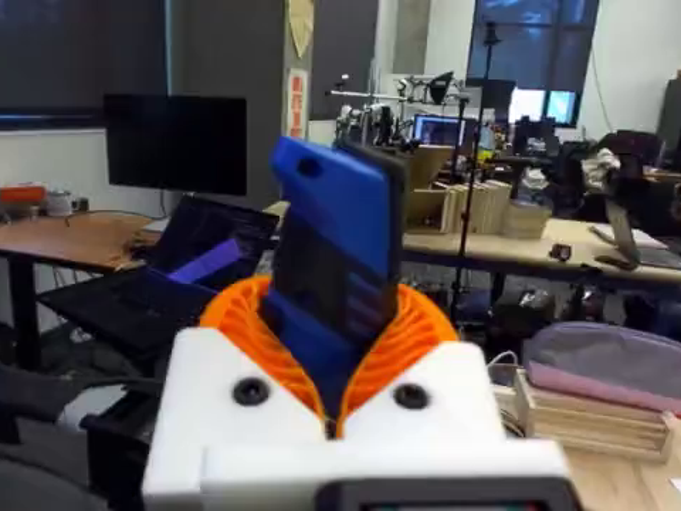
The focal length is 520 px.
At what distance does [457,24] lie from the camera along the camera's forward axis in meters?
5.140

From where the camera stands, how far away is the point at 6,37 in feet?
6.417

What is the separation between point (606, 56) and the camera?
501.5cm

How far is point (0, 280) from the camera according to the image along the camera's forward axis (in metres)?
1.993

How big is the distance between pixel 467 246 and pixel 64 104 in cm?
182.6

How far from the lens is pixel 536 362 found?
28.98 inches

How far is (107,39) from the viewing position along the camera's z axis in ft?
8.055

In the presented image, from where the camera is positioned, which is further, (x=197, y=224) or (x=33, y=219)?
(x=33, y=219)

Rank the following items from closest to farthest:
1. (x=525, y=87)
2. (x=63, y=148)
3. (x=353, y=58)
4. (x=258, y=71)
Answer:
(x=63, y=148) < (x=258, y=71) < (x=353, y=58) < (x=525, y=87)

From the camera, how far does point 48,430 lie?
1.183 feet

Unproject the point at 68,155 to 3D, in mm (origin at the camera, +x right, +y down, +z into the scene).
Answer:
(-1216, -448, 2269)

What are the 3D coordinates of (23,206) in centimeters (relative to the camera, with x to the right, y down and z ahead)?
(-119.1, -18.4, 190.0)

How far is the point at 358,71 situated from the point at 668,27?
3002 millimetres

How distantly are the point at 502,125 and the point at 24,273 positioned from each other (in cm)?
372.0

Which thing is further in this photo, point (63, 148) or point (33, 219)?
point (63, 148)

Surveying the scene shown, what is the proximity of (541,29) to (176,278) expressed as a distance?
5.068 m

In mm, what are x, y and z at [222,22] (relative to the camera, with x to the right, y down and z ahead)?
(-648, -1279, 2796)

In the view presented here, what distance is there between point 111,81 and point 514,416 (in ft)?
8.089

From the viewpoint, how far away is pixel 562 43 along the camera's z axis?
5.010 meters

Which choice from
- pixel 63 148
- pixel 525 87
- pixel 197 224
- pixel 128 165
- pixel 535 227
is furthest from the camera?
pixel 525 87

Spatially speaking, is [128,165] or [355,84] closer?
[128,165]

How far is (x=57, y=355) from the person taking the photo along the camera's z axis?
7.065 feet

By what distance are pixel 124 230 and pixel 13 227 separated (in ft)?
1.221
